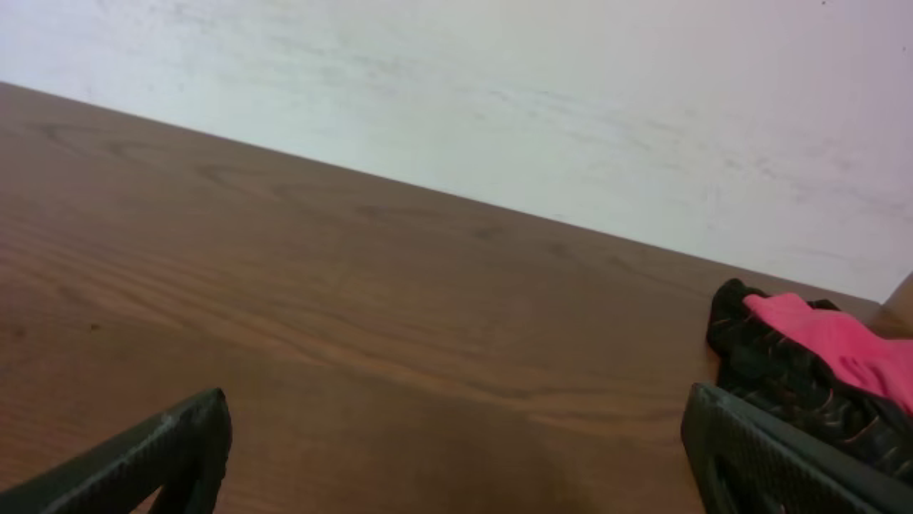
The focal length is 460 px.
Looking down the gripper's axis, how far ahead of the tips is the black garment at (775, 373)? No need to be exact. I'd say 0.26m.
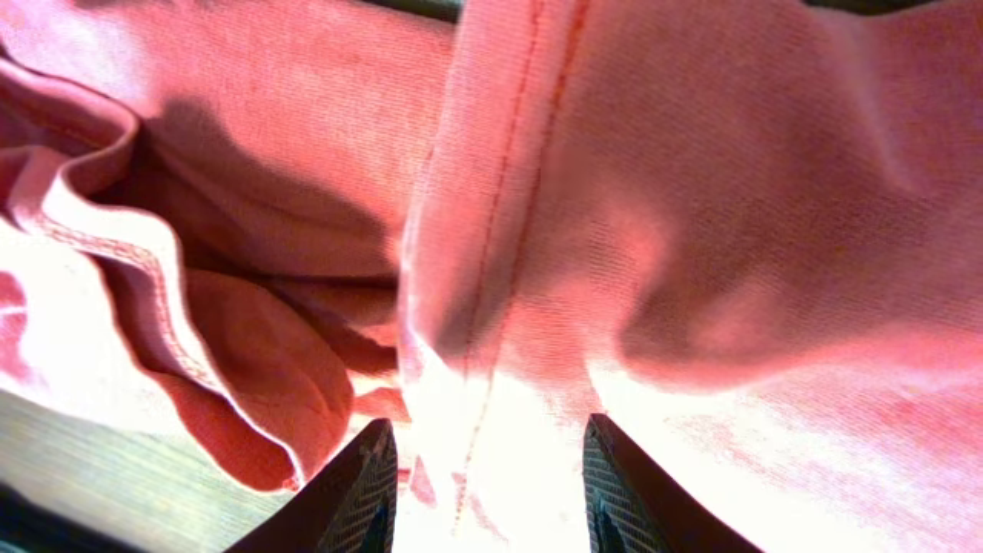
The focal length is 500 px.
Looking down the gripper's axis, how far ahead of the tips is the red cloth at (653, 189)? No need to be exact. I'd say 0.02m.
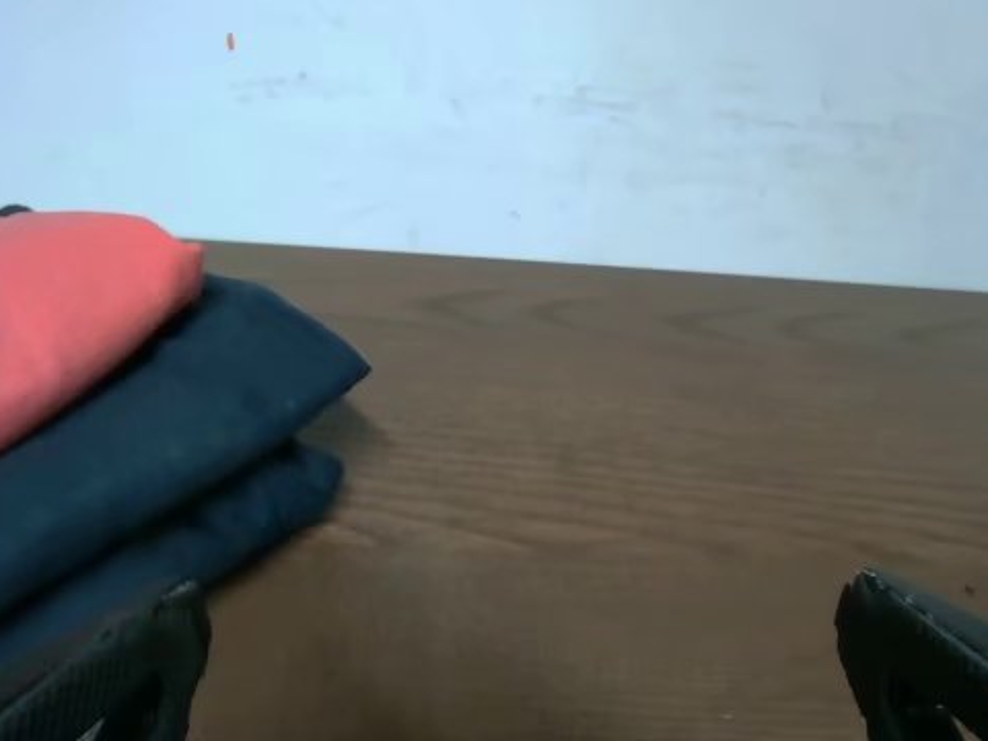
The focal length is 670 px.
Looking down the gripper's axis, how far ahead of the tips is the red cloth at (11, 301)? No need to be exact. I'd say 0.15m.
